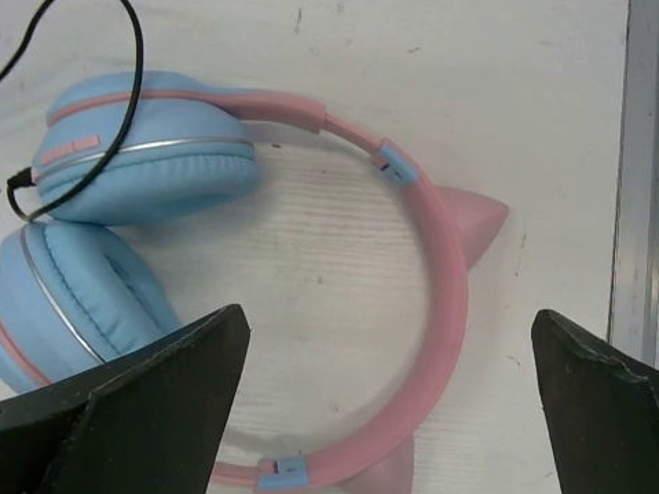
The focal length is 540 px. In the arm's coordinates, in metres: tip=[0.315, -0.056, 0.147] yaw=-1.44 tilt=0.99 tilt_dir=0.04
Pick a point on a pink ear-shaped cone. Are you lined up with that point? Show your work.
Pink ear-shaped cone: at (381, 487)
Spot straight below the gripper: (363, 319)
Error right in the image ≈ 0.010 m
Error up in the image ≈ -0.084 m
Image right, in the arm's axes = (cos(yaw), sin(yaw)) = (cos(-1.44), sin(-1.44)) = (0.130, -0.991)
Image up, in the arm's axes = (-sin(yaw), cos(yaw)) = (0.991, 0.130)
Move = error right × image right + error up × image up = 0.010 × (0.130, -0.991) + (-0.084) × (0.991, 0.130) = (-0.082, -0.021) m
Target = tip + move = (0.315, -0.056) + (-0.082, -0.021) = (0.233, -0.077) m
Length of the move = √((-0.082)² + (-0.021)²) = 0.085 m
Lined up (within 0.02 m)? 0.085 ≥ 0.02, so no
